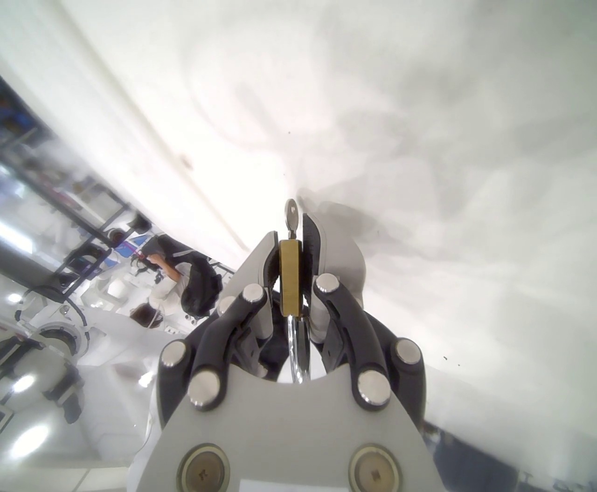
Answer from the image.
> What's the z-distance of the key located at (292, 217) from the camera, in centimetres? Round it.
~11 cm.
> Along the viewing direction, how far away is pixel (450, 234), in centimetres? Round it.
~8 cm.
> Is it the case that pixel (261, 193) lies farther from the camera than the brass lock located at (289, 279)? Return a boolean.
True
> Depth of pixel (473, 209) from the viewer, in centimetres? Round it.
~7 cm.
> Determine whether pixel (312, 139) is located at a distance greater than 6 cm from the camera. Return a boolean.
True
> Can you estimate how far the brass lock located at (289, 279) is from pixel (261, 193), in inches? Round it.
~2 in.
